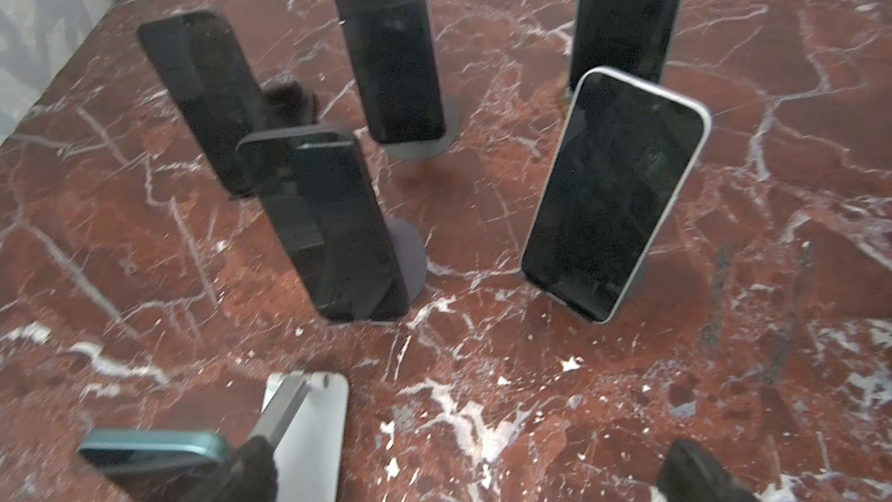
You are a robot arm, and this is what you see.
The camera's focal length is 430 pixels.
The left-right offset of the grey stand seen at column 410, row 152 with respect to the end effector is 48 mm left.
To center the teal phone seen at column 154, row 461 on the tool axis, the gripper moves 135 mm left and 89 mm down.
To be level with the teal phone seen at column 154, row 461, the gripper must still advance 62 mm.
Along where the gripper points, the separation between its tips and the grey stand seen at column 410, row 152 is 336 mm.
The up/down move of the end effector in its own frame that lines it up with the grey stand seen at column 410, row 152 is 49 mm down.
